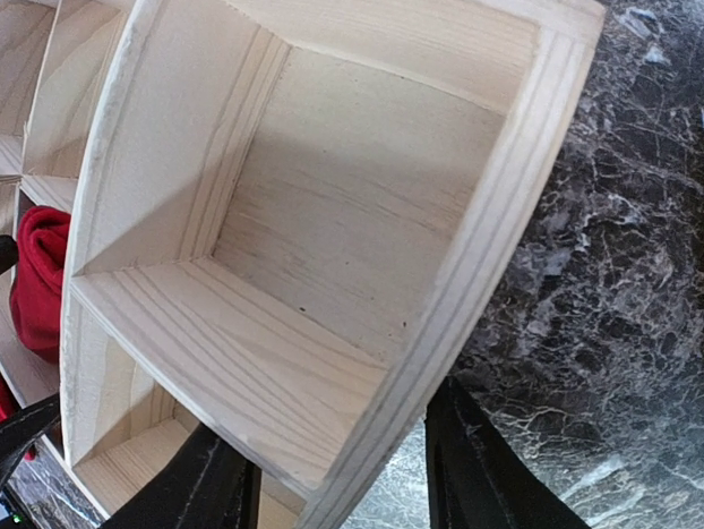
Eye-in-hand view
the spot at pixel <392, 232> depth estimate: 3.8 inches
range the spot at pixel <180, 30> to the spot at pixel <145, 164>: 1.3 inches
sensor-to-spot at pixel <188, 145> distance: 3.5 inches
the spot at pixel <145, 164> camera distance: 3.2 inches
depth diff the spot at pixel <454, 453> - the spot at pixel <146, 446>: -2.2 inches
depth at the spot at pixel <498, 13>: 1.7 inches
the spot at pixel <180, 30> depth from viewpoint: 2.7 inches
